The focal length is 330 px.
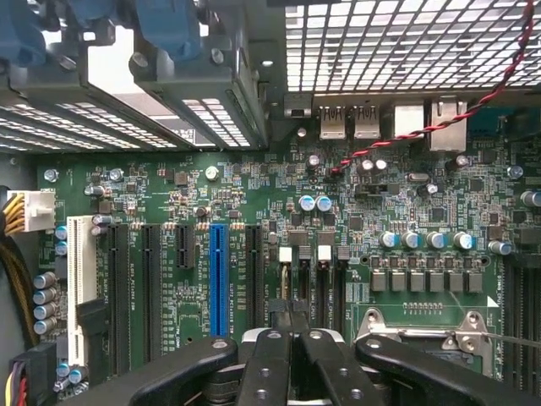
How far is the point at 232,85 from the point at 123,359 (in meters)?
0.182

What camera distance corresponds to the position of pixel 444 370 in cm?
8.6

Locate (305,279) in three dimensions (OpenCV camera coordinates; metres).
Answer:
(0.021, 0.041, 0.191)

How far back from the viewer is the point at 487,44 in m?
0.109

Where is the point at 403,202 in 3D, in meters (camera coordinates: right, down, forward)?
(0.077, -0.003, 0.190)

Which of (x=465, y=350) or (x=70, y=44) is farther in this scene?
(x=465, y=350)

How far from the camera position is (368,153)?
0.189 m

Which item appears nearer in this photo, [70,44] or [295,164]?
[70,44]

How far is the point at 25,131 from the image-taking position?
0.144 metres

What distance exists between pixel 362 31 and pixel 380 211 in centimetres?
11.2

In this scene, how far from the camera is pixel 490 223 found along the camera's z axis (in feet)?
0.612

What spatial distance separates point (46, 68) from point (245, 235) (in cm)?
12.2

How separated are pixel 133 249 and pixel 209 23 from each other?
6.04 inches

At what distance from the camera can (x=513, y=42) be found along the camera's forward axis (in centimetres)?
10.8

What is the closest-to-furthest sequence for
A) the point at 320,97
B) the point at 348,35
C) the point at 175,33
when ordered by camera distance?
1. the point at 175,33
2. the point at 348,35
3. the point at 320,97

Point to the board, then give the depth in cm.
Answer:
(254, 194), 19.6 cm

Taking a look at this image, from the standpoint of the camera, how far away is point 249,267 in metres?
0.191

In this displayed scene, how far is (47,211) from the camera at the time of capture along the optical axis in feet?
0.639
